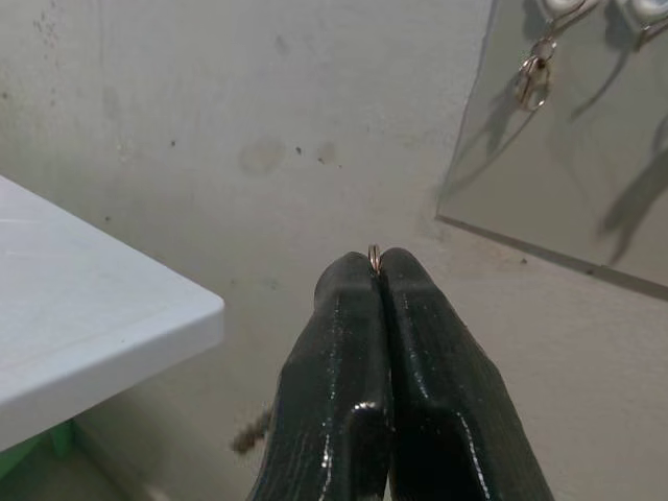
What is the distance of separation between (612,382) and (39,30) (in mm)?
1062

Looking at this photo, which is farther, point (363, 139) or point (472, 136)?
point (363, 139)

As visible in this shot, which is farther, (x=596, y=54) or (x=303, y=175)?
(x=303, y=175)

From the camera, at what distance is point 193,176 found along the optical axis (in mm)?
599

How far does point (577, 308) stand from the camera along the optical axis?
0.36 m

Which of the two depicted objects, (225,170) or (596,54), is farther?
(225,170)

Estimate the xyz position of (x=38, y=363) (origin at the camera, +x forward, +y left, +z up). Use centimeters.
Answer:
(31.7, 22.6, -9.0)

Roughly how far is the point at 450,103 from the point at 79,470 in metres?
1.07

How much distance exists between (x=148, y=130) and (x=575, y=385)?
64.5 cm

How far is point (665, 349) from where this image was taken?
1.102 feet

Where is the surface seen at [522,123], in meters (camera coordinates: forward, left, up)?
(0.355, -0.159, 0.104)

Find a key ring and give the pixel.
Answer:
(374, 252)

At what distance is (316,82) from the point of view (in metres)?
0.46

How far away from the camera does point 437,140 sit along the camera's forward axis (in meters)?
0.40

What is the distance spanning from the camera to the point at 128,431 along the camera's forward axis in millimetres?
862

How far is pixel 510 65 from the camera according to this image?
0.35m

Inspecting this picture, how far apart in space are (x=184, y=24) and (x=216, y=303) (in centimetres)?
37.8

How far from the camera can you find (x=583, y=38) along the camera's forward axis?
0.32 m
